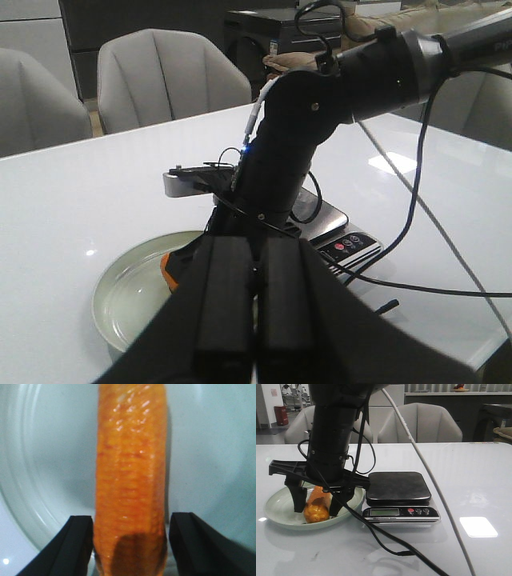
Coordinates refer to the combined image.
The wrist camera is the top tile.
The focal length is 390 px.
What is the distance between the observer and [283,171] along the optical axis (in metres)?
0.32

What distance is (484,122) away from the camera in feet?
3.54

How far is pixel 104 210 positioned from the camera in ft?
2.03

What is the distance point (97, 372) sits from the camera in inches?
14.44

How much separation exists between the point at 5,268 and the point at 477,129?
1.13m

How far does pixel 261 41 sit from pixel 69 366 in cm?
200.9

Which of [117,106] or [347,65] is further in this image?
[117,106]

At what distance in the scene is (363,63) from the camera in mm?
297

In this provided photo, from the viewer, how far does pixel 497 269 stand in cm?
50.3

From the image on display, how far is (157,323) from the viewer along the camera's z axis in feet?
0.25

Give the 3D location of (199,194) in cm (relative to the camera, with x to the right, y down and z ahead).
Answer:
(-5.5, 1.9, 37.1)

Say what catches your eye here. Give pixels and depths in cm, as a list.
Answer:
- plate [128, 296]: 44.0 cm

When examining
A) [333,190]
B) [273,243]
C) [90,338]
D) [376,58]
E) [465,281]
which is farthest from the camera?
[333,190]

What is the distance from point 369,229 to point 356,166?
21.0cm

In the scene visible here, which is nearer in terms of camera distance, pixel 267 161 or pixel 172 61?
pixel 267 161

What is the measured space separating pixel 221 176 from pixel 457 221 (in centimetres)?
41.0

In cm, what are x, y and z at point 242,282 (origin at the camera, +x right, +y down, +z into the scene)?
(-0.3, 2.5, 9.0)

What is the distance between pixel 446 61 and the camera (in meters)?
0.30
